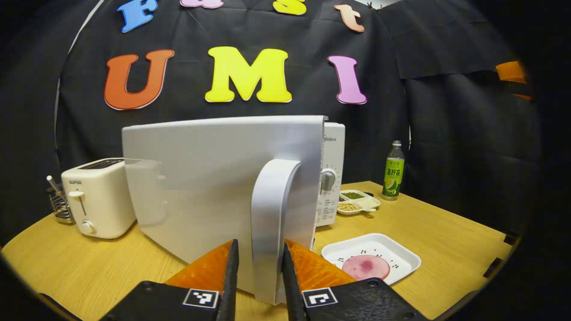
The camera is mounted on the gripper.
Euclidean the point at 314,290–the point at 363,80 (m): 1.018
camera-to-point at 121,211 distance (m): 0.262
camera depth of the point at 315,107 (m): 0.784
